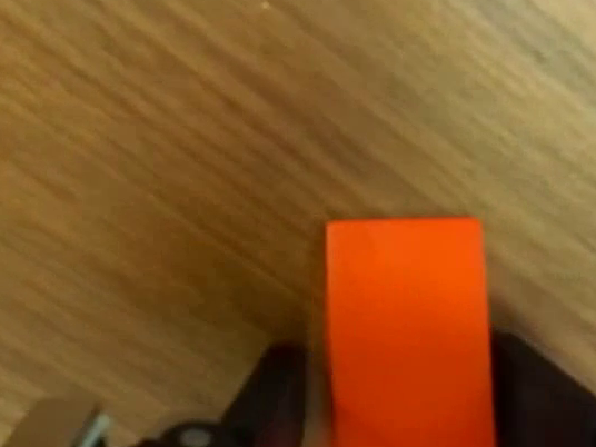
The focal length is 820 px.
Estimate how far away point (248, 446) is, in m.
0.124
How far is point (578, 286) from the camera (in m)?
0.163
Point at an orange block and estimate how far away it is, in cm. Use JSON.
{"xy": [411, 339], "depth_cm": 15.0}
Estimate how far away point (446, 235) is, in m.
0.152
